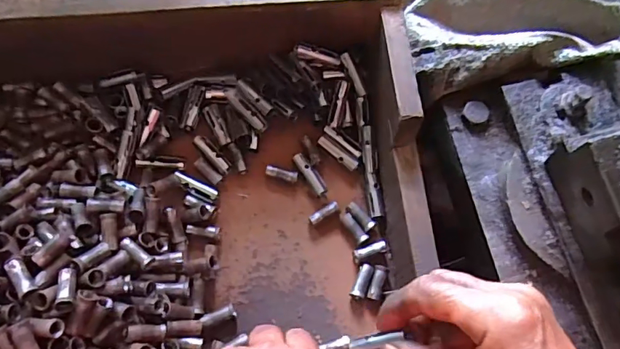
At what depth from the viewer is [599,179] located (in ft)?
0.91

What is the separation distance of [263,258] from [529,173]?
199mm

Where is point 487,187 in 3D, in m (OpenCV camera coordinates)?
(0.128, 0.009, 0.350)

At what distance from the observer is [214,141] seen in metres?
0.38

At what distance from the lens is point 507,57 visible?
35.1cm

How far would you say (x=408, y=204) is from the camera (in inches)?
12.85

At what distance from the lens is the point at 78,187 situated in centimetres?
33.9

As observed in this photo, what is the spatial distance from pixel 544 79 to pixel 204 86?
26.0 centimetres

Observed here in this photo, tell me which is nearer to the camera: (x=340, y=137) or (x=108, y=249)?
(x=108, y=249)

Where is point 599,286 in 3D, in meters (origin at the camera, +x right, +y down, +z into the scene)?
(0.184, 0.071, 0.307)

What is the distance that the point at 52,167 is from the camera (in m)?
0.35

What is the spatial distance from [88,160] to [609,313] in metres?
0.37

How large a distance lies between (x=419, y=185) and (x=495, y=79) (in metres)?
0.10

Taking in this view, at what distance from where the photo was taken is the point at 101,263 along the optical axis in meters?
0.31

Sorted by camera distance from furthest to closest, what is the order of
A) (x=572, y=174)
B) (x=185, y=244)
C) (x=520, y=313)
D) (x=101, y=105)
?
(x=101, y=105)
(x=185, y=244)
(x=572, y=174)
(x=520, y=313)

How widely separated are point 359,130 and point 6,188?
252 mm

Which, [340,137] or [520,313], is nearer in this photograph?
[520,313]

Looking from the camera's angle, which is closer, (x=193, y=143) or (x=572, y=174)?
(x=572, y=174)

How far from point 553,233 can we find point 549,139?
6.4 cm

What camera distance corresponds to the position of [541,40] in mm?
350

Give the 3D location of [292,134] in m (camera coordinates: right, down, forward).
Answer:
(-0.014, -0.032, 0.388)

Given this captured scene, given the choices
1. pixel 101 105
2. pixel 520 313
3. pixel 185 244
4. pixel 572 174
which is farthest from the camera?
pixel 101 105

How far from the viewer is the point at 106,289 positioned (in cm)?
30.1
